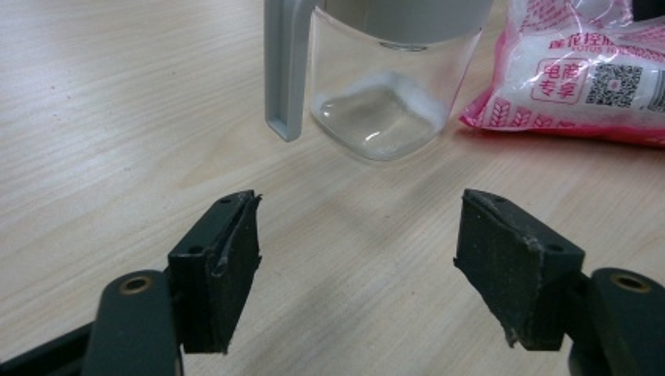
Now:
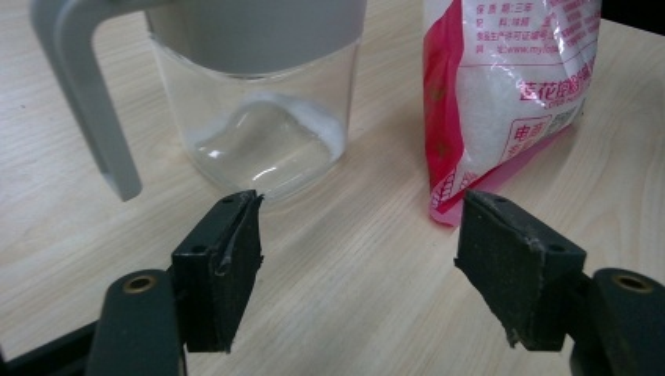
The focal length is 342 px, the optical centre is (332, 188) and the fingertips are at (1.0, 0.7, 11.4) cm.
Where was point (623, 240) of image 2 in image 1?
out of view
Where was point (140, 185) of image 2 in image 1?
[300, 130]
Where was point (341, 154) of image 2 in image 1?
[442, 127]
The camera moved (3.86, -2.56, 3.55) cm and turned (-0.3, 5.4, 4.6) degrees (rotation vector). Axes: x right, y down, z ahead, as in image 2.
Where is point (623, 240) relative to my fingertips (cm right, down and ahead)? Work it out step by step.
Same point in image 1: out of view, so can't triangulate
Depth by eye ~ 16.0 cm
Right of the camera ~ 13.8 cm
Down from the camera ~ 2.5 cm
Offset = (right, down, depth) - fingertips = (13.8, 2.5, 16.0) - (1.0, 0.7, 11.4) = (12.8, 1.8, 4.6) cm
Between the fingers? no
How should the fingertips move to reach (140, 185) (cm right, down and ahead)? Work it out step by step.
Same point in image 1: (300, 130)
Lens distortion: small
With the camera's turn undone = (300, 130) rotated by (0.3, -5.4, -4.6) degrees = (262, 131)
Disparity in x = 262 - 140 = 122 px
Pixels from centre = 262 - 332 = -70 px
Depth = (focal length * move right - pixels from centre * move ahead) / disparity = (342 * 3.86 - (-70) * 3.55) / 122 = (1320.12 - (-248.5)) / 122 = 1568.62 / 122 = 12.9 cm
Right of the camera = (x - centre x) * depth / focal length = (140 - 332) * 12.9 / 342 = -7.2 cm
Down from the camera = (y - centre y) * depth / focal length = (185 - 188) * 12.9 / 342 = -0.1 cm
Offset = (right, down, depth) - fingertips = (-7.2, -0.1, 12.9) - (1.0, 0.7, 11.4) = (-8.2, -0.8, 1.5) cm
Between the fingers? no
